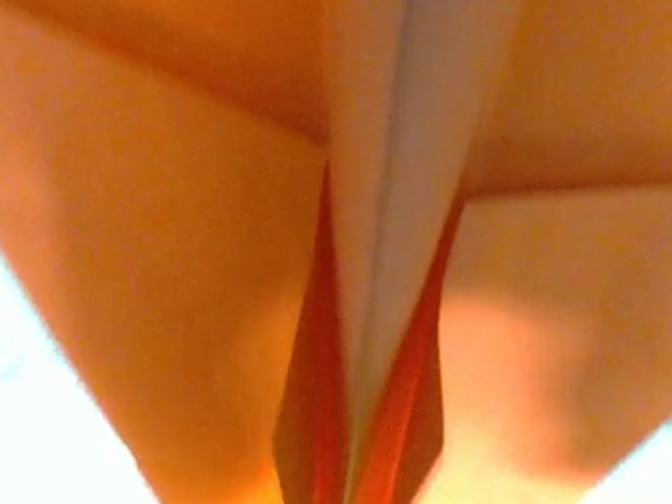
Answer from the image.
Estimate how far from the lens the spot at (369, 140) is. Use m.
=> 0.074 m
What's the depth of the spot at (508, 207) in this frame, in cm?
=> 8.2 cm
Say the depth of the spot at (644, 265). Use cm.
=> 8.5 cm
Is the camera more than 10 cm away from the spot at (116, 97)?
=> no
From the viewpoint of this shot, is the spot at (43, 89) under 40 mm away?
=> no
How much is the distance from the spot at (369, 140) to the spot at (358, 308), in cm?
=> 1.7 cm
